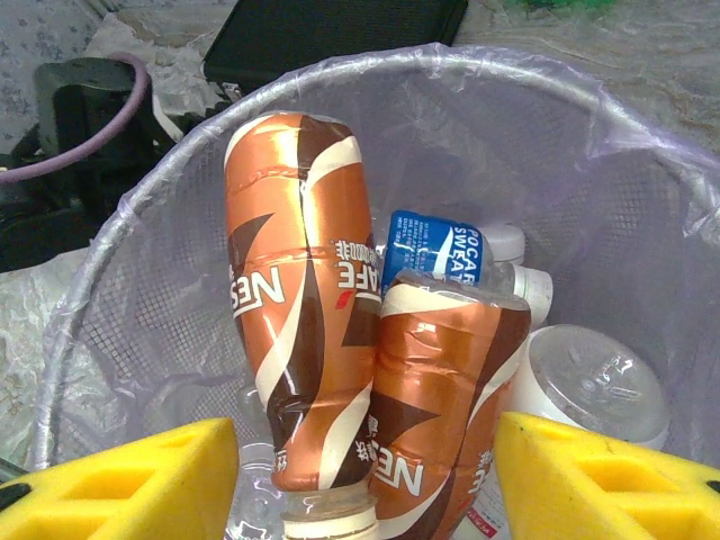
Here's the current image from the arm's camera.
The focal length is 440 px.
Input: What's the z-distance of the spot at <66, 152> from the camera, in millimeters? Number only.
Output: 287
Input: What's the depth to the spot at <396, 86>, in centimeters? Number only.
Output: 19.2
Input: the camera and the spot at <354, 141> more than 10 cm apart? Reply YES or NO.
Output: YES
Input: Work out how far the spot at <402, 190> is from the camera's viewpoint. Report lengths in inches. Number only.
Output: 9.3
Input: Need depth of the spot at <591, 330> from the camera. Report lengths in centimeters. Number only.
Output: 19.8
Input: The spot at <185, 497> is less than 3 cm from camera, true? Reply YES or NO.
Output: NO
